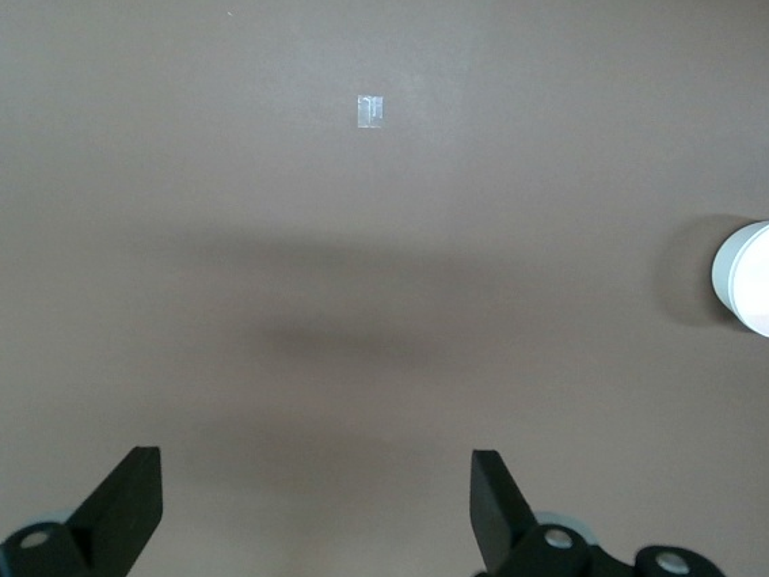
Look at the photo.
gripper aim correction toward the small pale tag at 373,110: Right: 0.031 meters, up: 0.178 meters
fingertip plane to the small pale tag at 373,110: 0.367 meters
